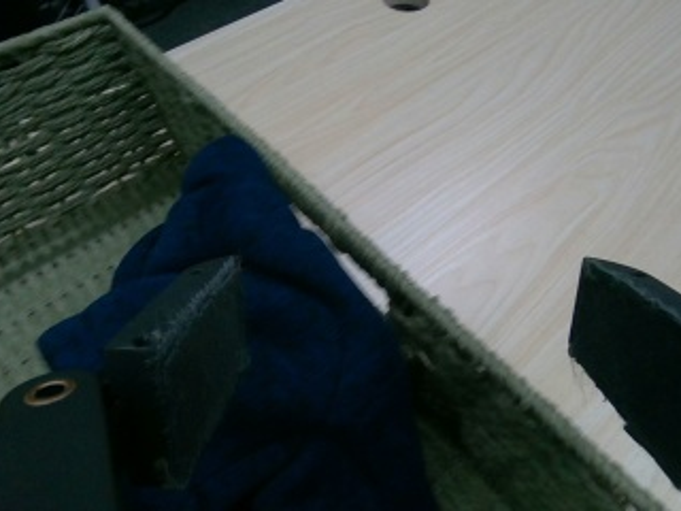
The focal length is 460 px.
Query: Please report the distance between the lens and the dark blue cloth at [279, 352]. Write numbers in words.
Result: One hundred fifty-four millimetres.
Query: What is the distance between the camera and the surface at [60, 339]? Write numbers in words.
Result: One hundred forty-three millimetres.
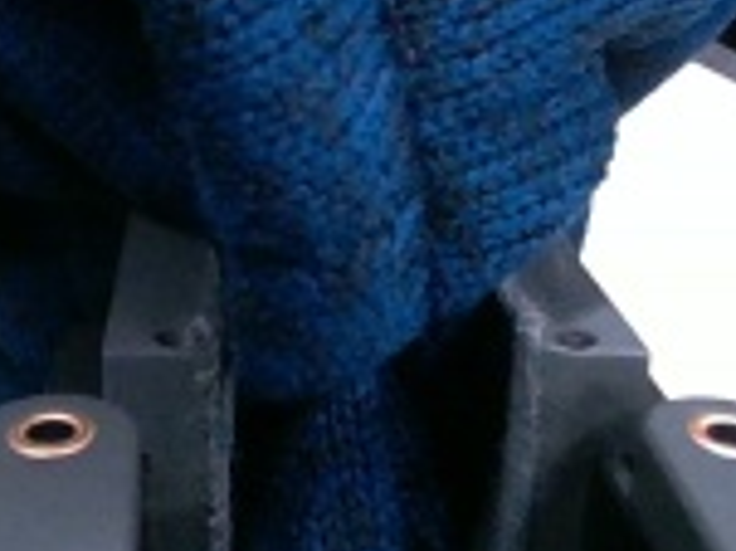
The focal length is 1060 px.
Query: Please report the distance between the lens and the surface at [670, 246]. Write numbers in words.
Result: Five hundred sixty-five millimetres.
Query: What is the distance between the camera and the surface at [372, 109]? Write numbers in words.
Result: Seventy-five millimetres.
